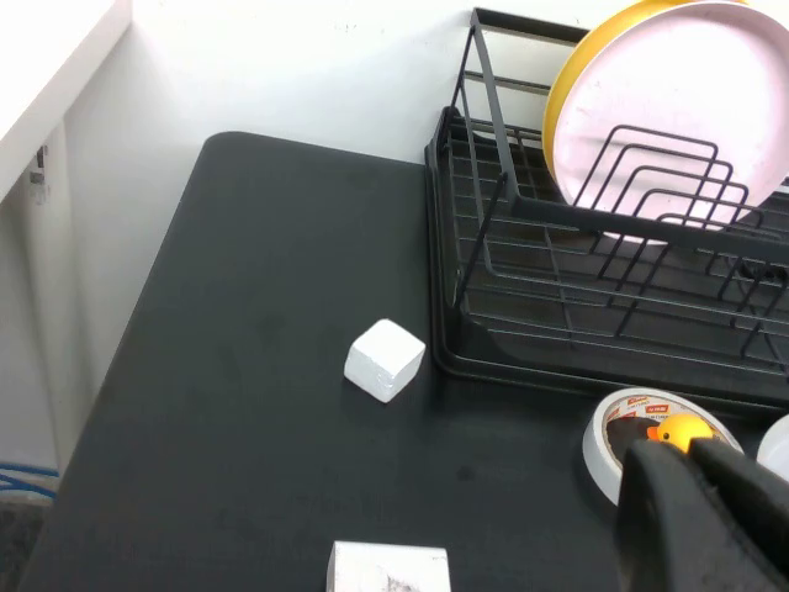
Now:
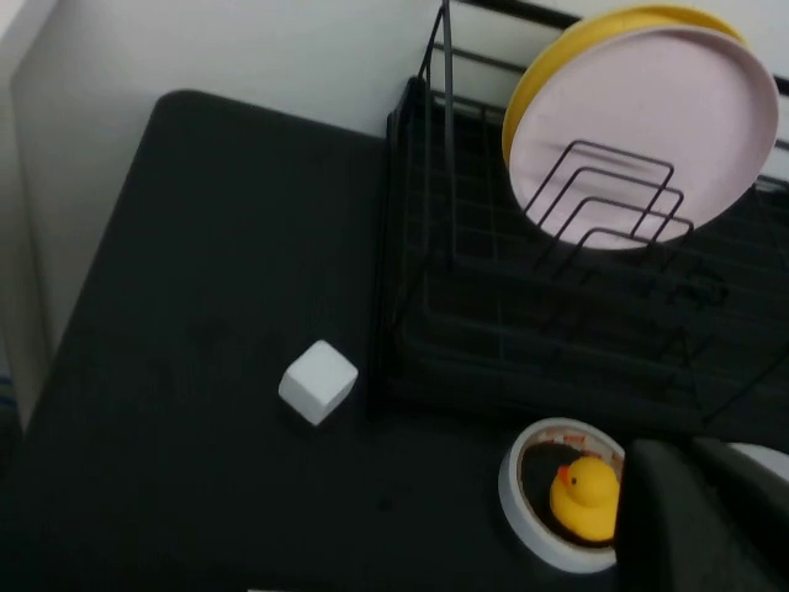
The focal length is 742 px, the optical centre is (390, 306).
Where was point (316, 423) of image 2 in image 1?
[385, 400]
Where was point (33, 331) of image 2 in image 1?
[78, 402]
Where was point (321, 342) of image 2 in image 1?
[383, 320]
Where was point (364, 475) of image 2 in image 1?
[440, 448]
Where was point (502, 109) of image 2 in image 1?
[534, 128]
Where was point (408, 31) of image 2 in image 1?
[439, 60]
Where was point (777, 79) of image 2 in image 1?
out of view
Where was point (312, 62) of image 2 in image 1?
[349, 98]
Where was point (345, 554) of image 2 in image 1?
[431, 522]
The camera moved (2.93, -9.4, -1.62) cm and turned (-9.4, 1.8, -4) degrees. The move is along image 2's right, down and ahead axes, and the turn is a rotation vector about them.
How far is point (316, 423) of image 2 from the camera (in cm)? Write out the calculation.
In image 1: (385, 400)
Lens distortion: small
Corrected for the turn = (385, 400) rotated by (9.4, -1.8, 4) degrees = (359, 276)
Disparity in y = 276 - 423 = -147 px
Pixels from centre = 276 - 306 = -30 px
Depth = (focal length * move down - pixels from centre * move ahead) / disparity = (742 * (-9.4) - (-30) * (-1.62)) / (-147) = (-6974.8 - 48.6) / (-147) = -7023.4 / (-147) = 47.8 cm
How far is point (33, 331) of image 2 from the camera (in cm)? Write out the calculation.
In image 1: (78, 402)
Lens distortion: small
Corrected for the turn = (78, 402) rotated by (9.4, -1.8, 4) degrees = (50, 257)
Disparity in y = 257 - 331 = -74 px
Pixels from centre = 257 - 306 = -49 px
Depth = (focal length * move down - pixels from centre * move ahead) / disparity = (742 * (-9.4) - (-49) * (-1.62)) / (-74) = (-6974.8 - 79.38) / (-74) = -7054.18 / (-74) = 95.3 cm
